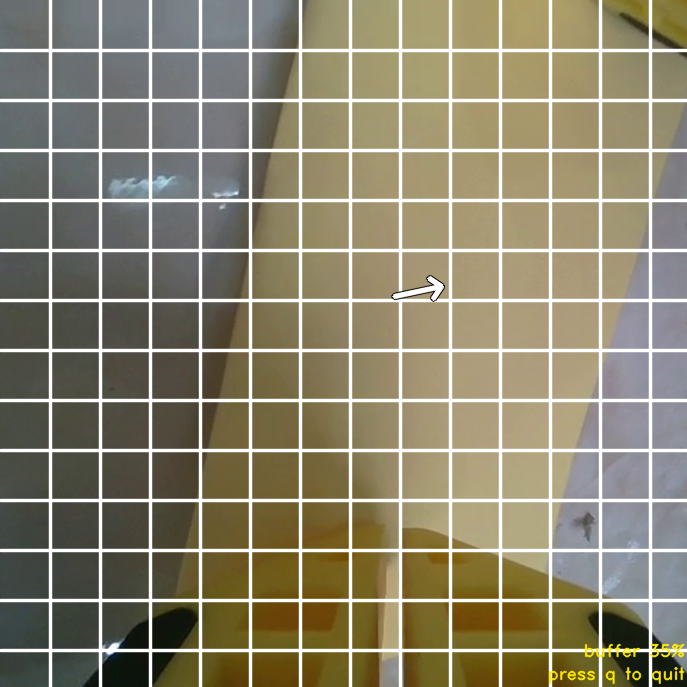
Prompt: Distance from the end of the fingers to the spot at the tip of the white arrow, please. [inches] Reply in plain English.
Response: About 1.8 in.

